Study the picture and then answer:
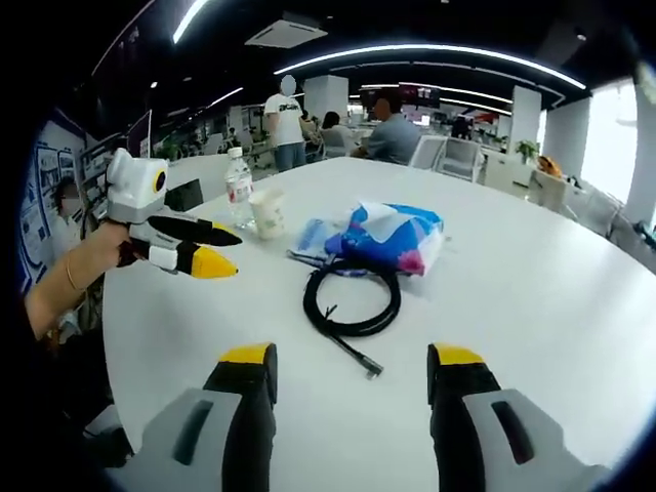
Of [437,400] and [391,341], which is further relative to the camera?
[391,341]

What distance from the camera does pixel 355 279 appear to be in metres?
0.312

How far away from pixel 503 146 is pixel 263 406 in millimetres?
5987

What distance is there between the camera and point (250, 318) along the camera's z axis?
0.250m

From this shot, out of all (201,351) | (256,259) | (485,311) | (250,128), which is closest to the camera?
(201,351)

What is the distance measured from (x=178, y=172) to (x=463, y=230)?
228.3 cm

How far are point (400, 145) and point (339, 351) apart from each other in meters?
1.425

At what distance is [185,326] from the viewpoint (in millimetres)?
225

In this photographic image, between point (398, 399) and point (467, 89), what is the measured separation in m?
6.065

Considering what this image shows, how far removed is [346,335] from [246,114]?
6.196 meters

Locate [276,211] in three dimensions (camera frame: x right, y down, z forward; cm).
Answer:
(-12.9, -6.9, 37.3)

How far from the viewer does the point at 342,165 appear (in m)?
0.940

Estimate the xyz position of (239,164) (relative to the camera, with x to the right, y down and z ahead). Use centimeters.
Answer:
(-22.4, -17.7, 38.4)

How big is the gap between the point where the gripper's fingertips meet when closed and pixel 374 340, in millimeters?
112

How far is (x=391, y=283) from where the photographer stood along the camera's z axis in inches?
11.05

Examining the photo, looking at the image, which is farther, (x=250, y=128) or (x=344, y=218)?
(x=250, y=128)

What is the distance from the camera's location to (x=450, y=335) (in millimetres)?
225

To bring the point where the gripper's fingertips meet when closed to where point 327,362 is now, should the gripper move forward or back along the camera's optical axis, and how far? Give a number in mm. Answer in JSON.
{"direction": "forward", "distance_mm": 77}

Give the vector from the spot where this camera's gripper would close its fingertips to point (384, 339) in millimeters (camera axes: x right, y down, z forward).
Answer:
(30, 45, 100)

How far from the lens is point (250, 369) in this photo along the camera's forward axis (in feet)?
0.244

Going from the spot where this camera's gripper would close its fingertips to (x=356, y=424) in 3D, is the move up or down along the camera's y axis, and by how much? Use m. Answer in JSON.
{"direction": "down", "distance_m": 0.101}

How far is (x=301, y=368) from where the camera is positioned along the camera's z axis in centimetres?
19.8

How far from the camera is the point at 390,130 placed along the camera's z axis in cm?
132.8

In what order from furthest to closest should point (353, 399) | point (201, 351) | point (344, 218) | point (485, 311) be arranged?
point (344, 218), point (485, 311), point (201, 351), point (353, 399)

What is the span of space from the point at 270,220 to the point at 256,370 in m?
0.336

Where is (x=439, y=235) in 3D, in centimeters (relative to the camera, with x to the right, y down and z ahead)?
(13.6, -2.2, 30.5)
